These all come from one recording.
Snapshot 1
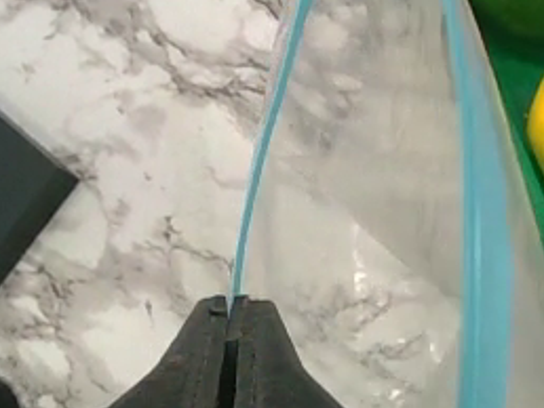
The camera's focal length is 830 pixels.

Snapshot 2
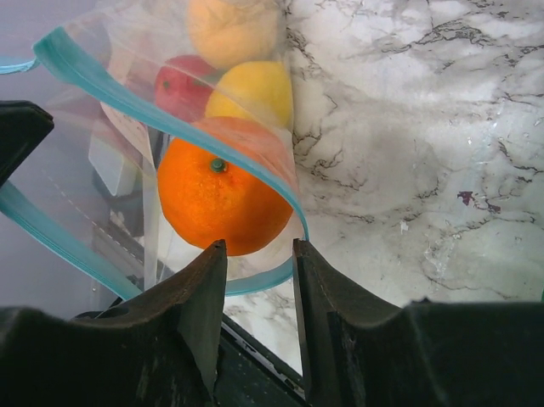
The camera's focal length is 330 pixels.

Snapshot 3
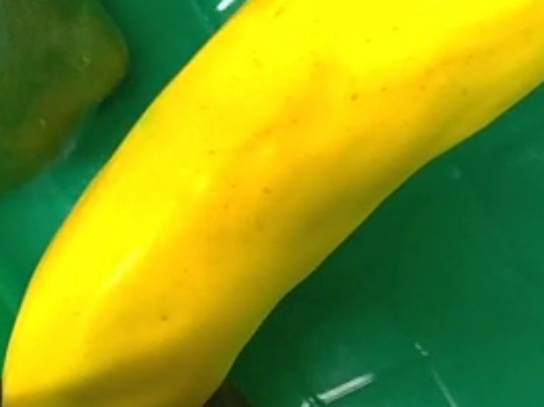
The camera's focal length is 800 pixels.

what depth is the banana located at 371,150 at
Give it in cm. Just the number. 10.8
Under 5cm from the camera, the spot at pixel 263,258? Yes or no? no
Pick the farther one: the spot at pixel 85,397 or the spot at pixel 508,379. spot at pixel 508,379
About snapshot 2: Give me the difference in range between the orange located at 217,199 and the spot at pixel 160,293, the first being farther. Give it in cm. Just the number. 6.5
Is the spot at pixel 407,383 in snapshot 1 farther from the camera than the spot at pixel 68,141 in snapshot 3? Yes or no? yes
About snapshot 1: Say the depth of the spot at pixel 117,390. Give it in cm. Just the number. 47.8
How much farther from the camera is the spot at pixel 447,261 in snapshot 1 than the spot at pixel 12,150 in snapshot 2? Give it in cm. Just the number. 12.9
